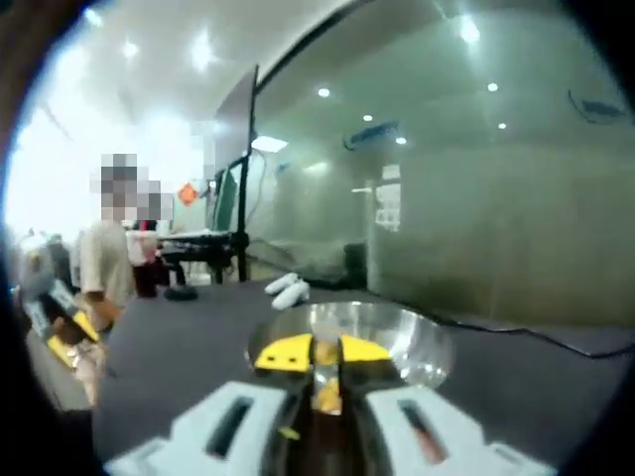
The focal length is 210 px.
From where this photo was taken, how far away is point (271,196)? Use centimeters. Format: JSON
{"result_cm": 121.6}
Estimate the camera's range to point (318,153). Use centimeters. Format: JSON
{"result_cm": 86.8}
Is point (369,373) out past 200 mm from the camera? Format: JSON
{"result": false}
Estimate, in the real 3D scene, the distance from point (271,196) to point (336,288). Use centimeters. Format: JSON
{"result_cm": 76.7}
